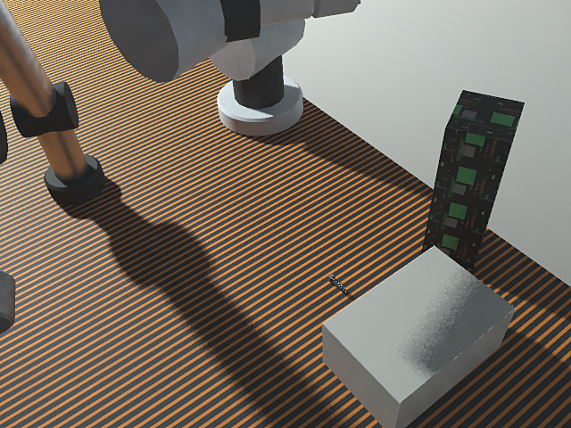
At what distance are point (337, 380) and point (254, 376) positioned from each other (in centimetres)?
9.0

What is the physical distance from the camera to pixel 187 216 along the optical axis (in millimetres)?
783

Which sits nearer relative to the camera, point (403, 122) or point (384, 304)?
point (384, 304)

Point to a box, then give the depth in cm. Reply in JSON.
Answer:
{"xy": [470, 174], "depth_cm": 59.6}

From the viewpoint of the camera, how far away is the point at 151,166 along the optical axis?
863 millimetres

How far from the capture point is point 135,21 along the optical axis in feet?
1.70

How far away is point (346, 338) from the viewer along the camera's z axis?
0.55 metres

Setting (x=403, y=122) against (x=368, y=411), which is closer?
(x=368, y=411)

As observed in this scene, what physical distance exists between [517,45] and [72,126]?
0.73 meters

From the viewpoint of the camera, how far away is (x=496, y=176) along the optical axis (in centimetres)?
58.3

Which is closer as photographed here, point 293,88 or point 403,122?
point 293,88

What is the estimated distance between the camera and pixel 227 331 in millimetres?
648

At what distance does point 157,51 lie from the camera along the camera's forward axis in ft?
1.72

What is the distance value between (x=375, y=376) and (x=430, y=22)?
80.3cm

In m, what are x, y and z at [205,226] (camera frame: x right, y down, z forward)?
(-0.110, 0.018, 0.767)

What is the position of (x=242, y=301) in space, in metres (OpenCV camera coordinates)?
(-0.053, 0.107, 0.676)

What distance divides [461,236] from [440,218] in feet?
0.12

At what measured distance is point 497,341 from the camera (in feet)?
1.95
